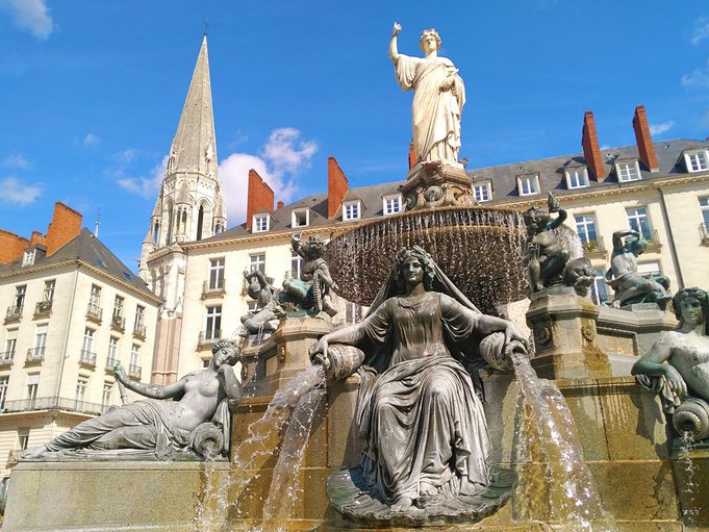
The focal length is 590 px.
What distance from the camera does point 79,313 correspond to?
40188 millimetres

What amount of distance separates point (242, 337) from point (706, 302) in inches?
291

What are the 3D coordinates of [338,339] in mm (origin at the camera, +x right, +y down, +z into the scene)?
(-162, 766, 6077)

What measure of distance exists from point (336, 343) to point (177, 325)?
4411 cm

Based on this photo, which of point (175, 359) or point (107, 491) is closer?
point (107, 491)

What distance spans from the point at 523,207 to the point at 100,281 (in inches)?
1186

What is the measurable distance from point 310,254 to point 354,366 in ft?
11.5

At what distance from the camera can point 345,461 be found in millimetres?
5933

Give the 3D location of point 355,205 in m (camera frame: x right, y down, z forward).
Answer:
(0.07, -4.27, 41.44)

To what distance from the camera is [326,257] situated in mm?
10917

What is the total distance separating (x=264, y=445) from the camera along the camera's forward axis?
21.6 ft

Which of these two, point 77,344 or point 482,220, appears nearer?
point 482,220

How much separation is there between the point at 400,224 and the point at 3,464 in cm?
3701

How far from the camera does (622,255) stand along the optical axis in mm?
9331

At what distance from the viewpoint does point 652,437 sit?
547cm

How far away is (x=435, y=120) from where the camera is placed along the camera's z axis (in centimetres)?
1286

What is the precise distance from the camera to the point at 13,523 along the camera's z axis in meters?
5.98

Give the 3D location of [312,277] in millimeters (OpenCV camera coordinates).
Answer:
(-635, 174, 8915)

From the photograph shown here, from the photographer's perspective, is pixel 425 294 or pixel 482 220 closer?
pixel 425 294

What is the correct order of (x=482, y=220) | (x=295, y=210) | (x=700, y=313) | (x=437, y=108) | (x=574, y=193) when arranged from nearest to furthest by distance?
(x=700, y=313) → (x=482, y=220) → (x=437, y=108) → (x=574, y=193) → (x=295, y=210)

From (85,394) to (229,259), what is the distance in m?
13.2

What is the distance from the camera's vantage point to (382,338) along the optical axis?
20.3ft

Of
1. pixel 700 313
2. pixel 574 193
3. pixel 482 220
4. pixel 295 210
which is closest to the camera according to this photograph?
pixel 700 313
